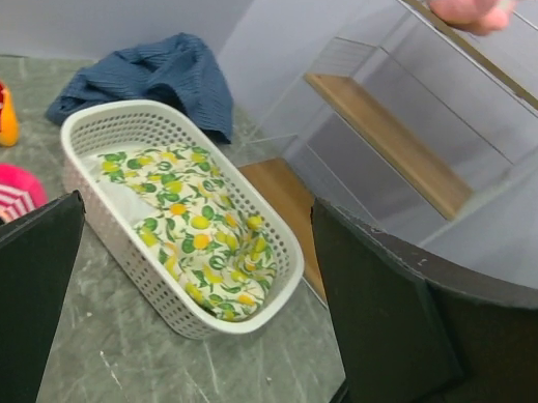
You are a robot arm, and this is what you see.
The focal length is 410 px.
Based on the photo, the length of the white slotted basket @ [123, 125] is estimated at 35.2 centimeters.
